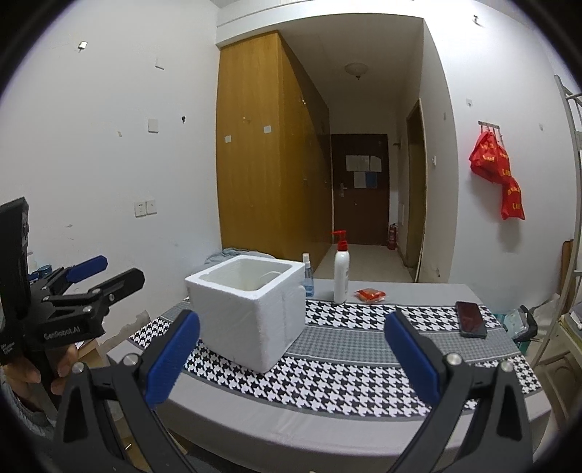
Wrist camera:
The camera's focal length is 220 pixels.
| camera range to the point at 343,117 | 3.523 m. |
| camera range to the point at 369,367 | 0.353 m. |
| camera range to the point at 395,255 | 3.313 m. |
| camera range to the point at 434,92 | 1.210 m. |
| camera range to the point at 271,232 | 1.743 m. |
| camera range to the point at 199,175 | 1.558 m. |
